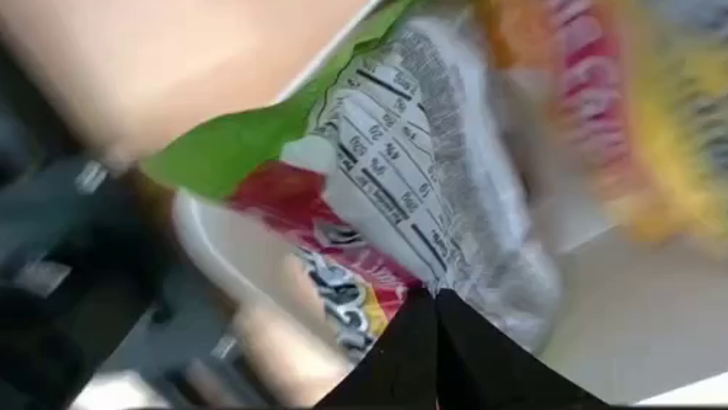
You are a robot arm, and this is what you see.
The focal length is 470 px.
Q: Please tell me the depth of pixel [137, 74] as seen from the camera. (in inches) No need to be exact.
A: 8 inches
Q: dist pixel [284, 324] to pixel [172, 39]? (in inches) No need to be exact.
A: 6 inches
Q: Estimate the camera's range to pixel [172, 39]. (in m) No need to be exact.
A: 0.19 meters
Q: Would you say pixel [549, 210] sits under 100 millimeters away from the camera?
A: No
